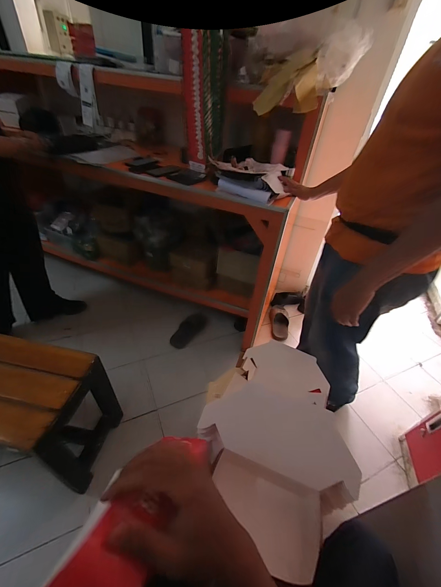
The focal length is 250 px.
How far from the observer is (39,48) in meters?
1.431

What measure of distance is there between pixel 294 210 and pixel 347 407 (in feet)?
3.436

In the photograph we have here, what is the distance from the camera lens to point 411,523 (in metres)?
0.546

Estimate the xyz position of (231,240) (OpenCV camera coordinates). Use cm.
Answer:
(5.7, -27.2, 129.5)

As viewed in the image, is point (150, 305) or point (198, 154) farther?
point (150, 305)

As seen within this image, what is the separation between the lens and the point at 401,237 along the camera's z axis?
1.975 feet

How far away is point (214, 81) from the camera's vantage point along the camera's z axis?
85.6 cm

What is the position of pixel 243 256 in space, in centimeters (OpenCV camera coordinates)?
(11.9, -18.7, 129.3)

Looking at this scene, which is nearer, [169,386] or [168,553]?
[168,553]

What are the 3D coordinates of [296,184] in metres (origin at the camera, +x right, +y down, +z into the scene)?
(0.305, -0.441, 1.021)

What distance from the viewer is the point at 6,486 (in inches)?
34.09

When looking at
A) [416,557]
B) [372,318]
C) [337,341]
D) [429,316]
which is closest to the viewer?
[416,557]

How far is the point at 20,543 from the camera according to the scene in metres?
0.830

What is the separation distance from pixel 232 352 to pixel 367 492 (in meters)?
0.751

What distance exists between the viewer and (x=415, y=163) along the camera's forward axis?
585mm

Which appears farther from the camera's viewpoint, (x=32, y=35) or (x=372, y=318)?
(x=32, y=35)

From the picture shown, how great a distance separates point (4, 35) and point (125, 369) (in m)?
1.927

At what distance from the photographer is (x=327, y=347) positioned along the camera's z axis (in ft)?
2.919

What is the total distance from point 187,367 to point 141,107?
1.385m

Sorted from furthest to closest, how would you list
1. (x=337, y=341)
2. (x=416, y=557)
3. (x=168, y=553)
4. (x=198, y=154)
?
(x=198, y=154), (x=337, y=341), (x=416, y=557), (x=168, y=553)

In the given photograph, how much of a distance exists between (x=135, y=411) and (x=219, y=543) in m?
0.968

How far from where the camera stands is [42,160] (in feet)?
3.340

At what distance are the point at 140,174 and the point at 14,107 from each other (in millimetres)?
1014
